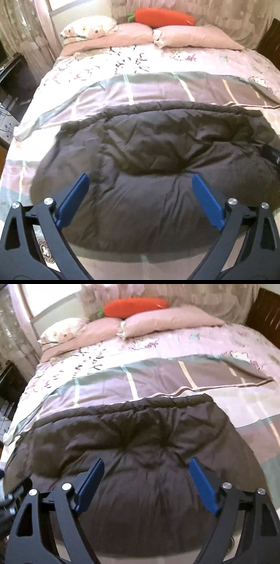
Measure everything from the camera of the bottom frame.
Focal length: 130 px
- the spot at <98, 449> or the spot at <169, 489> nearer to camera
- The spot at <169, 489>, I think.
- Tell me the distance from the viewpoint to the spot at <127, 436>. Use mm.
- Roughly 188 mm from the viewpoint.
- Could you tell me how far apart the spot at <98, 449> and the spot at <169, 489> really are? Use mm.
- Close to 109 mm.
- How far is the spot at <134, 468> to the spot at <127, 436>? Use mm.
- Best guess: 49 mm.
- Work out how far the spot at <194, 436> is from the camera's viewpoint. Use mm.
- 172 mm from the camera.
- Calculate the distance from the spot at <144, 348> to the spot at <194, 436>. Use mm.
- Approximately 523 mm.
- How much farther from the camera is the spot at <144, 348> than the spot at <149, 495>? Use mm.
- The spot at <144, 348> is farther by 407 mm.
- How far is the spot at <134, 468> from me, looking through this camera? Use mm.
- Estimated at 159 mm.
